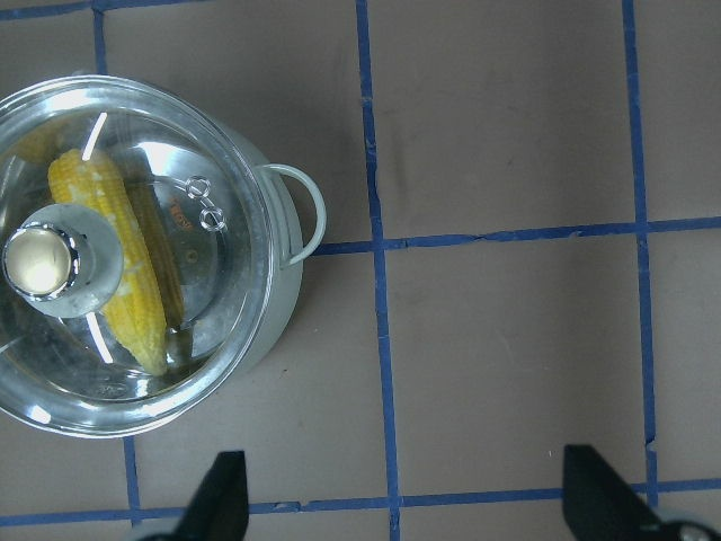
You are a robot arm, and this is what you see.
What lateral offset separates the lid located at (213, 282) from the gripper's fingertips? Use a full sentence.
The off-center distance of the lid located at (213, 282) from the gripper centerline is 0.139 meters to the left.
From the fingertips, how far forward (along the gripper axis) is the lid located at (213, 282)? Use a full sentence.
The axial distance from the jaws to the lid located at (213, 282) is 0.282 meters.
